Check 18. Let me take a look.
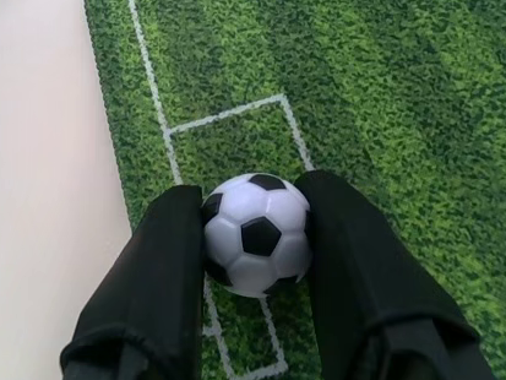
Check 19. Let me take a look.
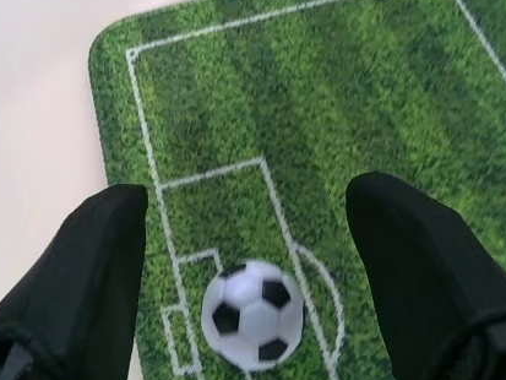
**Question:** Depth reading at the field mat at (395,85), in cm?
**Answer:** Roughly 15.3 cm.

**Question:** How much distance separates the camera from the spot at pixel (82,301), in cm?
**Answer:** Roughly 6.4 cm.

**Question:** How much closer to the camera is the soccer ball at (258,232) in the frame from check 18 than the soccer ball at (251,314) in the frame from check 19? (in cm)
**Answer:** 3.2 cm.

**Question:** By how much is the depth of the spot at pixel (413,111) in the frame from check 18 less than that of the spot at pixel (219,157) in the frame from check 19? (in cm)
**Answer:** 3.4 cm.

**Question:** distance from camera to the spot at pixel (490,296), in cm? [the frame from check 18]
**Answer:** Roughly 10.1 cm.

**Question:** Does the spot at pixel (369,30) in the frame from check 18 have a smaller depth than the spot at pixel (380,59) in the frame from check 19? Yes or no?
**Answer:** Yes.

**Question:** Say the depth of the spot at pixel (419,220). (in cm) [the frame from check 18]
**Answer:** Roughly 10.7 cm.

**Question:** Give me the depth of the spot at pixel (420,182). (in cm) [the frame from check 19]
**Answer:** Roughly 14.1 cm.

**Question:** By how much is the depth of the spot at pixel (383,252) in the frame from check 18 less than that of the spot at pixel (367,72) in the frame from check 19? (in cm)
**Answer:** 8.6 cm.

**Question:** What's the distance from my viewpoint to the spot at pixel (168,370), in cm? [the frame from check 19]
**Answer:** Roughly 12.8 cm.

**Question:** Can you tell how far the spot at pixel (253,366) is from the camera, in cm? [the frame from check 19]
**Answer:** Roughly 11.9 cm.

